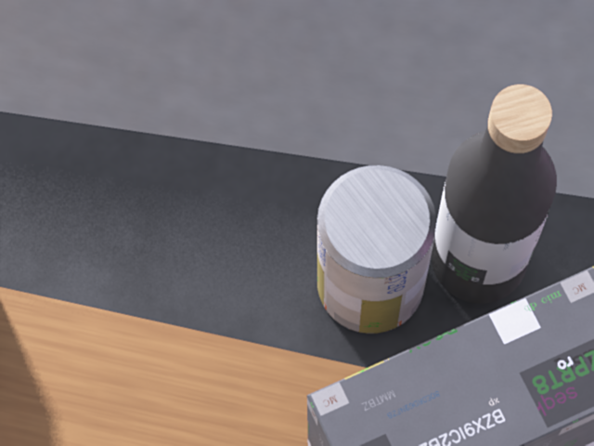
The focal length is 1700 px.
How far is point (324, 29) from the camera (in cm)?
143.5
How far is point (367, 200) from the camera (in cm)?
94.7
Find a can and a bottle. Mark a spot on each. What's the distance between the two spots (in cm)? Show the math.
Can: pixel (374, 248), depth ≈ 93.7 cm
Bottle: pixel (496, 200), depth ≈ 90.4 cm
Gap across the image ≈ 6.8 cm
Depth gap = 93.7 − 90.4 = 3.3 cm
Distance = √(gap across the image² + depth gap²) = √(6.8² + 3.3²) = 7.6 cm
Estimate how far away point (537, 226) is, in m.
0.941
